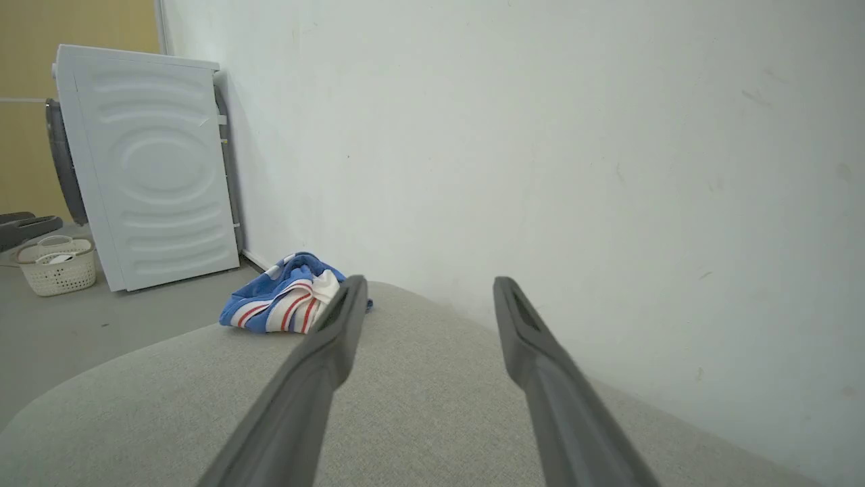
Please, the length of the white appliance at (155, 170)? The physical length of the white appliance at (155, 170) comes to roughly 91.2 centimetres.
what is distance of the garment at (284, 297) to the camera The garment at (284, 297) appears at a camera distance of 42.9 centimetres.
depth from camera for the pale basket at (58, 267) The pale basket at (58, 267) lies at roughly 134.2 centimetres from the camera.
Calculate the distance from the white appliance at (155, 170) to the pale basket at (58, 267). Measured point to point, the white appliance at (155, 170) and the pale basket at (58, 267) are 62.4 centimetres apart.
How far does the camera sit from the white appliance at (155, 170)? The distance from the camera to the white appliance at (155, 170) is 129.6 centimetres.
